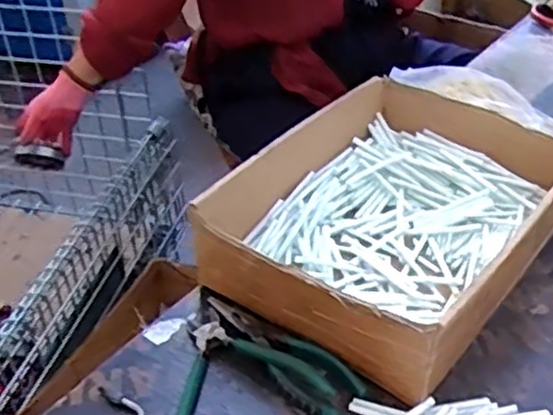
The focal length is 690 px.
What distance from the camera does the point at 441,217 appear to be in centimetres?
69.5

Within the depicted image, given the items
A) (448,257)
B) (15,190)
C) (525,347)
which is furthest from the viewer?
(15,190)

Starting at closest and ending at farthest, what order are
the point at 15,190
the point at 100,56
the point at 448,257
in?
the point at 448,257, the point at 100,56, the point at 15,190

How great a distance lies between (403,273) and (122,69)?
76.1 centimetres

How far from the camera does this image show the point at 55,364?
98.1 cm

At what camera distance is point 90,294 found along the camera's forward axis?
41.78 inches

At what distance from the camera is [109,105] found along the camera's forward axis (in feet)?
4.300

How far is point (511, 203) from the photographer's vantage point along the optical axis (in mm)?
696

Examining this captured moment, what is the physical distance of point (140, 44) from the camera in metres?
1.189

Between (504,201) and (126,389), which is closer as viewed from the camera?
(126,389)

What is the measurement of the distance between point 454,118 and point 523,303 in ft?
0.812

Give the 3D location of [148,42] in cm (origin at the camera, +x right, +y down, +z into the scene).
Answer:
(-21.9, -28.3, 120.4)

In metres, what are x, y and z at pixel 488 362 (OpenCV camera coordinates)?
(0.174, 0.128, 0.566)

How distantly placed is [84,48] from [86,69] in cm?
6.0

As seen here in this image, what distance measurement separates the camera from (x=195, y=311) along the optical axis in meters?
0.620

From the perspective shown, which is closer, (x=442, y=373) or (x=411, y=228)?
(x=442, y=373)

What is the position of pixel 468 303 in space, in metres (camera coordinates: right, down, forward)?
(0.140, 0.070, 0.502)

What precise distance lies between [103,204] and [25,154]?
0.667ft

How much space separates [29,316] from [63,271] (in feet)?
0.311

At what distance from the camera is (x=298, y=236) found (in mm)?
654

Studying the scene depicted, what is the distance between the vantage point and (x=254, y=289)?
614 mm

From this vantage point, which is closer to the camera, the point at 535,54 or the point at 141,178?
the point at 535,54

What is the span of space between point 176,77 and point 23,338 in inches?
21.47
